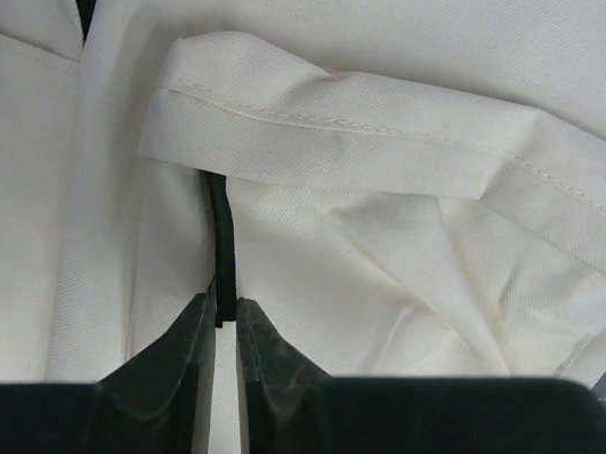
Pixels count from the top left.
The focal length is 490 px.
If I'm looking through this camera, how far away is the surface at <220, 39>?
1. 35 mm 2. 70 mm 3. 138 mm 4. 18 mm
3

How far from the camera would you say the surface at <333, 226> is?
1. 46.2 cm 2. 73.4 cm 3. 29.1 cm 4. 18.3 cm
4

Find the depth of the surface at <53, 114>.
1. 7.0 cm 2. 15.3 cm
2

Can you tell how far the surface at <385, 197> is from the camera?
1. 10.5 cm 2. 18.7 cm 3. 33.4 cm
2

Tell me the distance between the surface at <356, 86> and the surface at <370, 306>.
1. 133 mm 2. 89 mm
2

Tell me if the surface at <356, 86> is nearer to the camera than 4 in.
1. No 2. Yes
1

